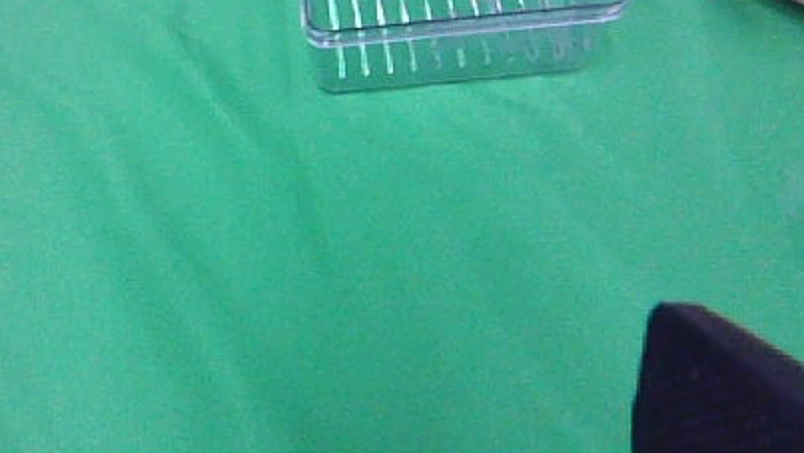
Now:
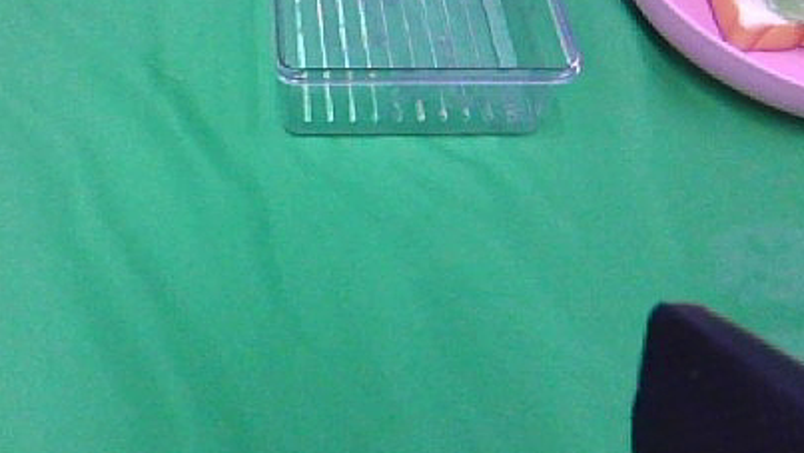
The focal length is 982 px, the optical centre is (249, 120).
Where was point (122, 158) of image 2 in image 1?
[155, 133]
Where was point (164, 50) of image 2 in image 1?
[187, 11]
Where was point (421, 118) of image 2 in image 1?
[462, 64]
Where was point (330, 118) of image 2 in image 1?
[366, 73]
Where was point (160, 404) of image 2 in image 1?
[215, 390]
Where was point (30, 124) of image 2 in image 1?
[58, 104]
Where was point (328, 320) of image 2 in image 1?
[378, 290]
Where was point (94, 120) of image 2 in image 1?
[122, 94]
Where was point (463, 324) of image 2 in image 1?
[519, 283]
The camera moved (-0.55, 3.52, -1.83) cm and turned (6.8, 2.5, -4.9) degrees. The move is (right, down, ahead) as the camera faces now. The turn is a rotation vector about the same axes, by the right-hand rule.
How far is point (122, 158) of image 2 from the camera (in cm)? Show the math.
In image 1: (155, 133)
Lens distortion: small
With the camera's turn undone = (155, 133) rotated by (-6.8, -2.5, 4.9) degrees = (105, 240)
Parallax in y = 240 - 158 = 82 px
Pixels from centre = 240 - 120 = 120 px
Depth = (focal length * move down - pixels from centre * move ahead) / parallax = (982 * 3.52 - 120 * (-1.83)) / 82 = (3456.64 - (-219.6)) / 82 = 3676.24 / 82 = 44.8 cm
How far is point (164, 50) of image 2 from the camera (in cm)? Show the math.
In image 1: (187, 11)
Lens distortion: small
With the camera's turn undone = (187, 11) rotated by (-6.8, -2.5, 4.9) degrees = (149, 121)
Parallax in y = 121 - 50 = 71 px
Pixels from centre = 121 - 120 = 1 px
Depth = (focal length * move down - pixels from centre * move ahead) / parallax = (982 * 3.52 - 1 * (-1.83)) / 71 = (3456.64 - (-1.83)) / 71 = 3458.47 / 71 = 48.7 cm
